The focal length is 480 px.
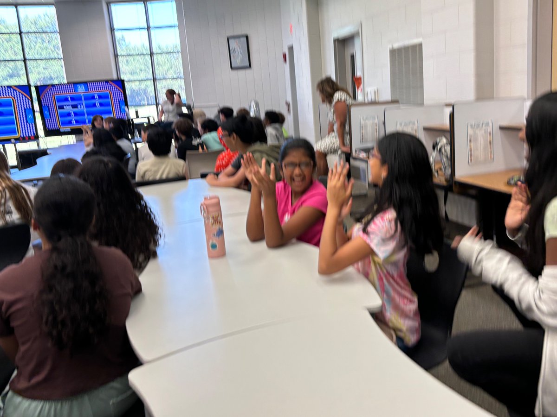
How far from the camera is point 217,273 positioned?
1633 millimetres

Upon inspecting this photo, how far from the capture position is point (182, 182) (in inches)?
139

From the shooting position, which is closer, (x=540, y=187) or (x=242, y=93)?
(x=540, y=187)

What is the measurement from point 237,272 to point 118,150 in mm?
2945

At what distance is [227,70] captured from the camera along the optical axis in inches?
384

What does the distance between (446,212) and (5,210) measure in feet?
11.3

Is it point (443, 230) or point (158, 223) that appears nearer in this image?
point (443, 230)

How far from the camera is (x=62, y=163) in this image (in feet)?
9.23

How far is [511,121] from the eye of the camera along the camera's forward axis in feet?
10.8

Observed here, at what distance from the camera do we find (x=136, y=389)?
101cm

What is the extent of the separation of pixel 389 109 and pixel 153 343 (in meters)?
3.11

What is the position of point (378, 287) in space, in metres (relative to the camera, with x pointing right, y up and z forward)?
(0.33, -0.26, 1.57)

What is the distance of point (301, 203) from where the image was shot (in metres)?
2.00

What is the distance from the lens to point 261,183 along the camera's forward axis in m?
1.77

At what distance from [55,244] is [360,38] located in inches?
226

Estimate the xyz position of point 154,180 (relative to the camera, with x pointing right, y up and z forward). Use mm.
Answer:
(-923, 212, 3564)

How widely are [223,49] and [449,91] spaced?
660 centimetres

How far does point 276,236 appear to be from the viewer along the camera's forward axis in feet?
5.95

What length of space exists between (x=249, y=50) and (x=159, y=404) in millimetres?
9345

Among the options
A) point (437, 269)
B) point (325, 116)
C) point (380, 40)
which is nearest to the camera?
point (437, 269)

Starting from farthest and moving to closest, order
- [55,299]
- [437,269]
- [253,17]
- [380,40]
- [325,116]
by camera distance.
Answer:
[253,17] > [325,116] > [380,40] > [437,269] > [55,299]

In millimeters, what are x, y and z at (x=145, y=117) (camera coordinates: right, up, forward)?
(-2411, 1654, 8695)

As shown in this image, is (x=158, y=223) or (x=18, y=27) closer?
(x=158, y=223)
